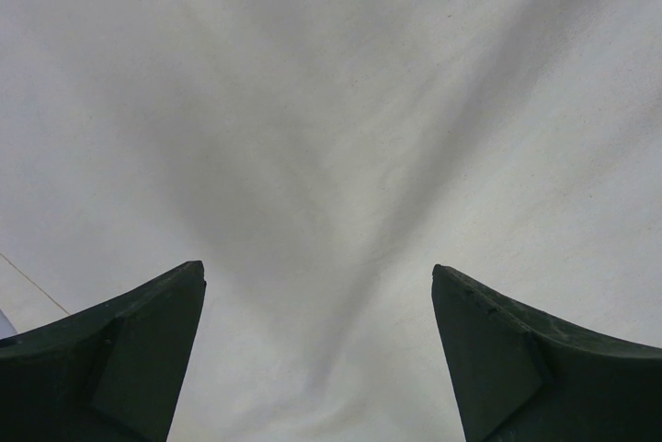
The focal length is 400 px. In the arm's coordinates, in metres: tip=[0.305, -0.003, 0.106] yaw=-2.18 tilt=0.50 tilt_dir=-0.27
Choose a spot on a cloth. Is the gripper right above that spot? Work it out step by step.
Cloth: at (319, 145)
Going straight down, the gripper lands at: (346, 194)
Gap right in the picture: about -0.016 m
Gap up in the picture: about 0.028 m
Picture right, in the arm's axes = (cos(yaw), sin(yaw)) = (cos(-2.18), sin(-2.18)) = (-0.572, -0.820)
Picture up, in the arm's axes = (-sin(yaw), cos(yaw)) = (0.820, -0.572)
Move = gap right * picture right + gap up * picture up = -0.016 * (-0.572, -0.820) + 0.028 * (0.820, -0.572) = (0.032, -0.003) m
Target = tip + move = (0.305, -0.003) + (0.032, -0.003) = (0.337, -0.006) m
Length of the move = sqrt(0.032^2 + (-0.003)^2) = 0.032 m
Lined up (within 0.02 m)? 0.032 >= 0.02, so no
